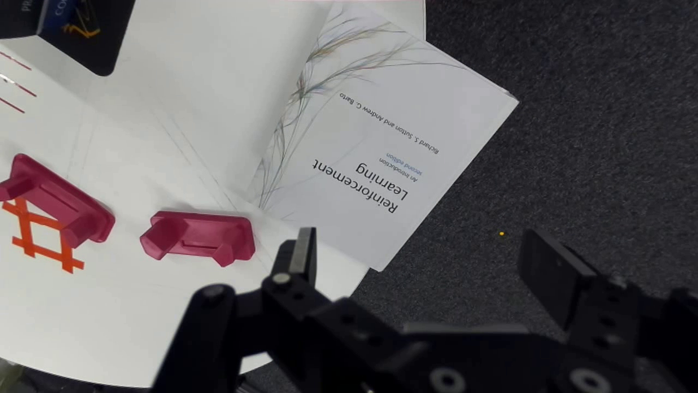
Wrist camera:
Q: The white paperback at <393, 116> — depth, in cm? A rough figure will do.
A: 35 cm
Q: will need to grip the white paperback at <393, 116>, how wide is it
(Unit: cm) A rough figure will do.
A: 18 cm
